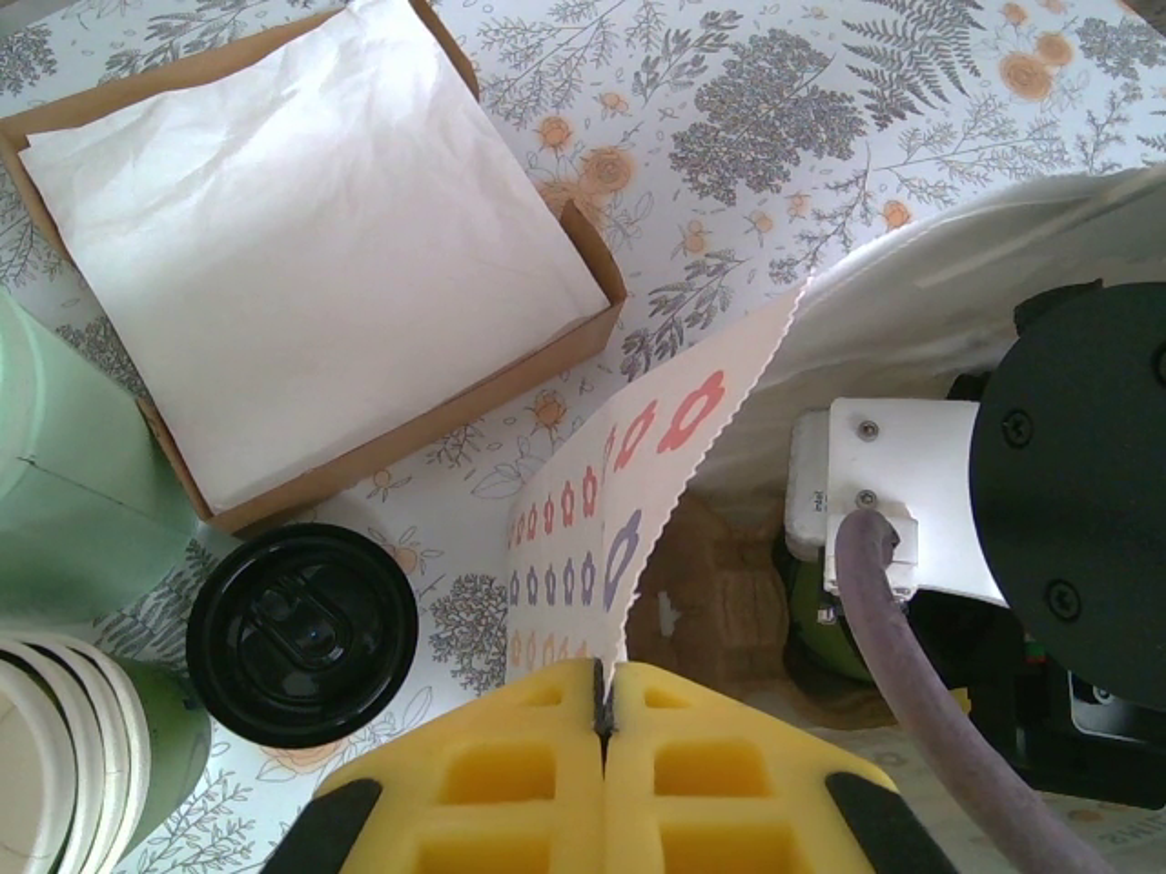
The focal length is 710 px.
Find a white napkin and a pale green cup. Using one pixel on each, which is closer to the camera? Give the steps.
White napkin: pixel (314, 244), depth: about 33.0 cm
Pale green cup: pixel (95, 508), depth: about 24.0 cm
Compare the depths: 24.0 < 33.0
Answer: pale green cup
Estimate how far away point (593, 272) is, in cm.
34.6
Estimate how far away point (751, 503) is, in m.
0.321
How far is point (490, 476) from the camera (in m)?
0.358
